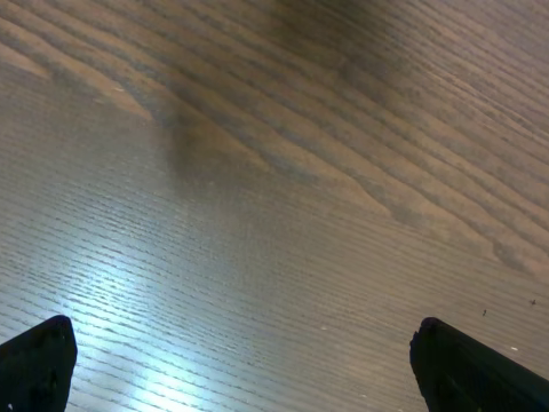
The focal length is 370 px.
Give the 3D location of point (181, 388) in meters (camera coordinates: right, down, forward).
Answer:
(-0.060, 0.116, 0.231)

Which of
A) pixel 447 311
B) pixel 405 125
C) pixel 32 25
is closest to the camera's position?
pixel 32 25

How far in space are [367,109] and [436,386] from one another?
0.598 feet

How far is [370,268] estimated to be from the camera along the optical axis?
250 mm

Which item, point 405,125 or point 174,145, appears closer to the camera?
point 174,145

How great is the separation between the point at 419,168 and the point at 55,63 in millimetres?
230

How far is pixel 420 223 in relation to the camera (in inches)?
10.04

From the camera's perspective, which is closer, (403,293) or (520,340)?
(403,293)

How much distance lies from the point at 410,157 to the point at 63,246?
0.727ft

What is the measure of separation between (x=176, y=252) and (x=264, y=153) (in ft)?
0.264

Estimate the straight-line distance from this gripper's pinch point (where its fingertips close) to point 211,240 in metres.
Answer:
0.135

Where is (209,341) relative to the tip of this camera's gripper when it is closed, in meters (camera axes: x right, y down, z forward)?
(-0.032, 0.052, 0.137)

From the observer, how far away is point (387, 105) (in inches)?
9.50

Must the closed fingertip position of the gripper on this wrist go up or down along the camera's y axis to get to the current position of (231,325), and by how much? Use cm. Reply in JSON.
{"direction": "down", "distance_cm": 4.2}

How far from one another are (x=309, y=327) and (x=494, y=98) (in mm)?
194

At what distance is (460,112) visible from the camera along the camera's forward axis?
0.252m

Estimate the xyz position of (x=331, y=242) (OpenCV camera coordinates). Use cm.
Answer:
(3.6, 2.3, 24.3)

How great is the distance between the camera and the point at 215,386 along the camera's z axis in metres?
0.236

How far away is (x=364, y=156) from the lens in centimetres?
24.2

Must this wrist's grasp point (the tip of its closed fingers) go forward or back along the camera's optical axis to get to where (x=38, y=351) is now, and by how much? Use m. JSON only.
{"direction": "back", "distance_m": 0.018}

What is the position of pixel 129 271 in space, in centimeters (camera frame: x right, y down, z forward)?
(-8.7, 4.0, 21.7)

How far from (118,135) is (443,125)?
20.4 centimetres

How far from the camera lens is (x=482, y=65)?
0.828ft

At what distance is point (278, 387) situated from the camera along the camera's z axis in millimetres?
245

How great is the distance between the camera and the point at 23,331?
0.206 metres

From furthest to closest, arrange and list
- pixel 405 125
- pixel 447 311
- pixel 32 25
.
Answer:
pixel 447 311, pixel 405 125, pixel 32 25

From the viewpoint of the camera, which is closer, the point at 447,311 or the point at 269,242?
the point at 269,242
